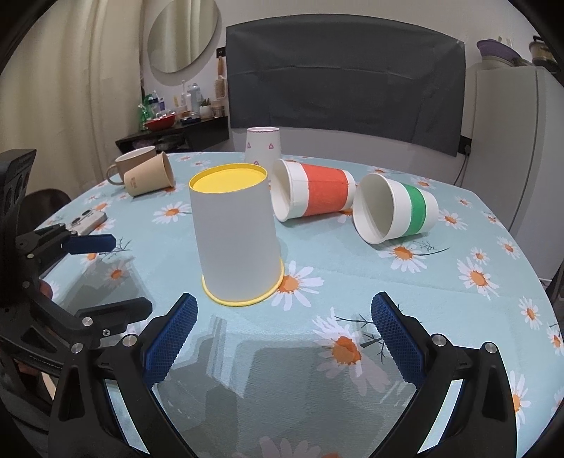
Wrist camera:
Please give distance of the spot at pixel 259,224 from the red-banded cup seen at 314,194.
[a] 210 mm
[b] 107 mm
[b] 107 mm
Quick one: the spot at pixel 280,53 nearer the lens than the red-banded cup seen at 314,194?
[a] Yes
[b] No
[b] No
Need the farther of the spot at pixel 343,180 and the spot at pixel 109,207 from the camera.
[a] the spot at pixel 109,207
[b] the spot at pixel 343,180
[a] the spot at pixel 109,207
Between the spot at pixel 343,180 and the spot at pixel 283,411, how far is it?
[a] 81 mm
[b] 137 mm
[c] 233 mm
[d] 47 mm
[c] 233 mm
Depth to the spot at pixel 202,343, please.
[a] 232 mm
[b] 413 mm
[c] 73 mm
[d] 131 mm
[d] 131 mm
Tell me if the spot at pixel 98,181 is farther away than the spot at pixel 259,224.
[a] No
[b] Yes
[b] Yes
Give the 3D distance separating the spot at pixel 98,181 and the spot at pixel 280,53.
[a] 1180 mm
[b] 542 mm
[a] 1180 mm
distance camera the spot at pixel 283,411
[a] 94 mm
[b] 55 mm
[a] 94 mm
